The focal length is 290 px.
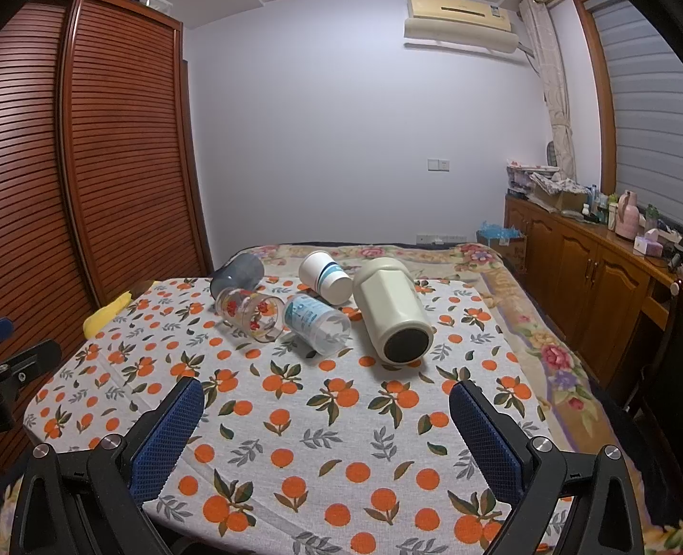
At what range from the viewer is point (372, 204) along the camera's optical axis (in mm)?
2255

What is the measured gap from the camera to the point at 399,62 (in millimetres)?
1791

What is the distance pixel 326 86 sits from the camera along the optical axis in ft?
6.21

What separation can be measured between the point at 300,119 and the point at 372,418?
2221 millimetres

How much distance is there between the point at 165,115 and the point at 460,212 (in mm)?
2184

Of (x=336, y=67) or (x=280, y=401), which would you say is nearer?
(x=280, y=401)

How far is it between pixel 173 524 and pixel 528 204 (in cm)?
222.9

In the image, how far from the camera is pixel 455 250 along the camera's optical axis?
4.893 ft

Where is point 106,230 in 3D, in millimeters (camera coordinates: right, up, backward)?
(-880, 197, -841)

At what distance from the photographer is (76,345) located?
65.0 centimetres

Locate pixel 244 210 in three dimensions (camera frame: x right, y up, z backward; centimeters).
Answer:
(-79.3, 56.0, -231.1)

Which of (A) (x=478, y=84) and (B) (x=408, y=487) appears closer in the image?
(B) (x=408, y=487)

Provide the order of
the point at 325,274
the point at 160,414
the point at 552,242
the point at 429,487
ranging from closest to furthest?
the point at 160,414 < the point at 429,487 < the point at 325,274 < the point at 552,242

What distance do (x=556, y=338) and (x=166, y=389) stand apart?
102.8cm

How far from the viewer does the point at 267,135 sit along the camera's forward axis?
2.06m

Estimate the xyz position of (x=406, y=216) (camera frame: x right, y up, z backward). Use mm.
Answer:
(519, 490, -2277)

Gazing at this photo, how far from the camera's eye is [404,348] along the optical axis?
32.8 cm

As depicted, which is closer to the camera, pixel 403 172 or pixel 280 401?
pixel 280 401

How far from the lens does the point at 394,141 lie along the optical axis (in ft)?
6.73

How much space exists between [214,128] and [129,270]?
159.0cm

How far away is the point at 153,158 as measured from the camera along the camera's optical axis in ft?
3.68

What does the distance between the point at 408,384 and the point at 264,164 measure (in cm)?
220.7

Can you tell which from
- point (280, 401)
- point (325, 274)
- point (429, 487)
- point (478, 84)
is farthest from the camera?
point (478, 84)
